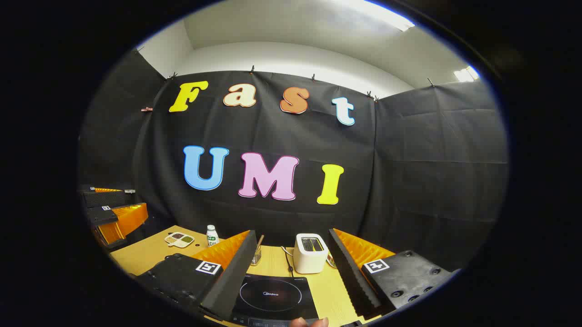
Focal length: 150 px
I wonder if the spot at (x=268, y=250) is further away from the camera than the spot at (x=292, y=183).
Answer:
no
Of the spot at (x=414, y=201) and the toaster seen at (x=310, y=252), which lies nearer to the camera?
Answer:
the toaster seen at (x=310, y=252)
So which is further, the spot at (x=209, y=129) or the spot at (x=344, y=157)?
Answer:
the spot at (x=344, y=157)
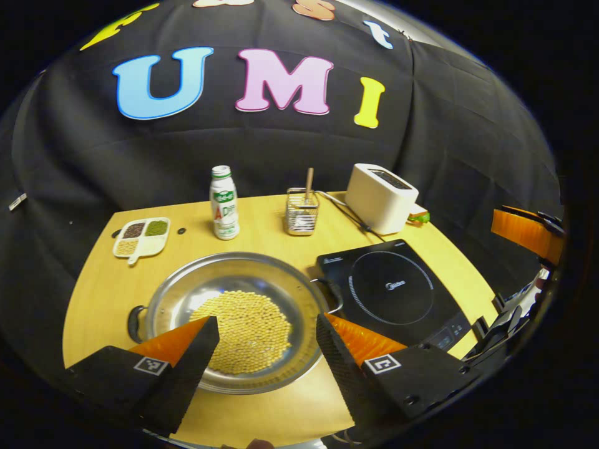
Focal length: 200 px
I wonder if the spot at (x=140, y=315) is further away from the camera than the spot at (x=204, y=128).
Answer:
no
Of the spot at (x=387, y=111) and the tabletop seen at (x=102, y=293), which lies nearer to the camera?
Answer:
the tabletop seen at (x=102, y=293)
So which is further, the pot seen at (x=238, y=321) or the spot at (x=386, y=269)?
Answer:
the spot at (x=386, y=269)
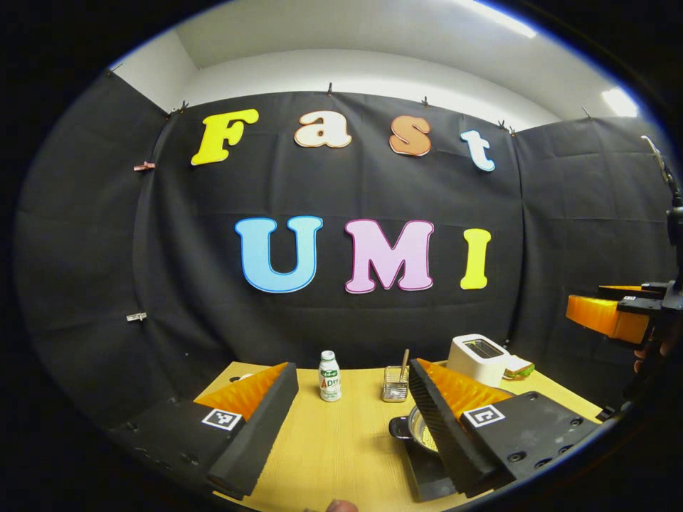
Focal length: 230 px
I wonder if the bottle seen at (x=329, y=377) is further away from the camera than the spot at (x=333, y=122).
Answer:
no
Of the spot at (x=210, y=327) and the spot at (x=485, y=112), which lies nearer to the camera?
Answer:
the spot at (x=210, y=327)
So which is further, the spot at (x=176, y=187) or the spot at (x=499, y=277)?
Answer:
the spot at (x=499, y=277)
